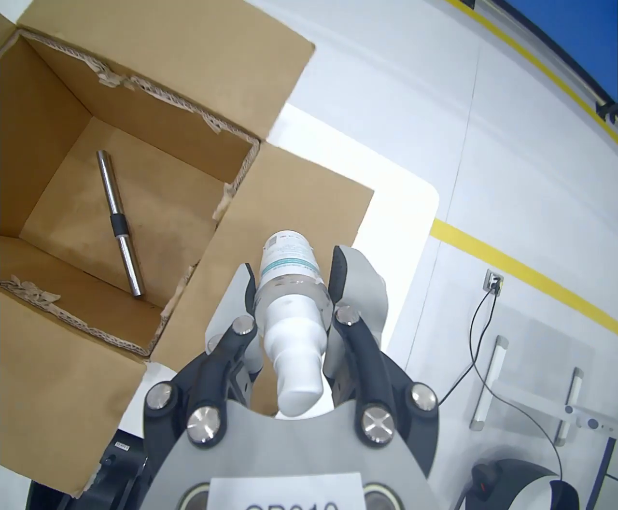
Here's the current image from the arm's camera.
viewer distance to the point at column 368, row 248 = 16 inches
distance from the point at column 368, row 248 to the point at column 488, row 243 = 46 inches
larger camera distance the point at column 518, row 60 or the point at column 522, row 425 = the point at column 518, row 60
